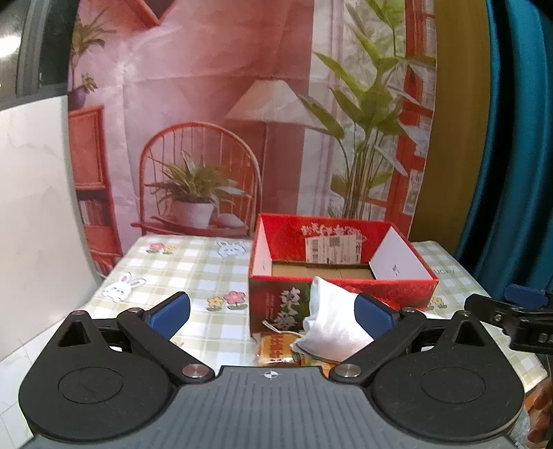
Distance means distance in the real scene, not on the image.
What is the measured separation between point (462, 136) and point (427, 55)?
0.282 m

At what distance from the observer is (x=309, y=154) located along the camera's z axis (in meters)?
0.694

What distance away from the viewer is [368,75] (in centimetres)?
57.4

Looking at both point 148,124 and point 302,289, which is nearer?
point 302,289

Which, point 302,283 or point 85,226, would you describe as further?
point 85,226

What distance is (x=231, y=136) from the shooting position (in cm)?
68.3

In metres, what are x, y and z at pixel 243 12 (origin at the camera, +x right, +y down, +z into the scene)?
(-0.077, -0.593, 0.511)

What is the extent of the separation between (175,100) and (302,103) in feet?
1.177

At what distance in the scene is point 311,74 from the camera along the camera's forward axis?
591 millimetres

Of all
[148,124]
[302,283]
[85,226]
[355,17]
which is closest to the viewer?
[302,283]

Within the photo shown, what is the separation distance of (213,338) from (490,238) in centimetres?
88.0

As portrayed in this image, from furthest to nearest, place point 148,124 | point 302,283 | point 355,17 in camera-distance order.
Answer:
point 148,124 > point 355,17 > point 302,283

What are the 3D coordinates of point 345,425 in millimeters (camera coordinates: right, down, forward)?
(15, 40, 40)

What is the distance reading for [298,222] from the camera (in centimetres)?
54.7

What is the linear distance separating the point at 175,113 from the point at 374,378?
2.523ft

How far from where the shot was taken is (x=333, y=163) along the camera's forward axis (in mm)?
699

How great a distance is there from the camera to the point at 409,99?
1.926ft

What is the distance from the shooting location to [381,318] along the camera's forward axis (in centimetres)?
10.5

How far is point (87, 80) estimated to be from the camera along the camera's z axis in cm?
58.8

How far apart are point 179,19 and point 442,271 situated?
999mm

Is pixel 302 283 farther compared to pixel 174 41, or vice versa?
pixel 174 41

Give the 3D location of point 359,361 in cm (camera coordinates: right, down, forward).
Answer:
(2.5, 3.6, 6.3)

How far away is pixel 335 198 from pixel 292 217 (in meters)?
0.255
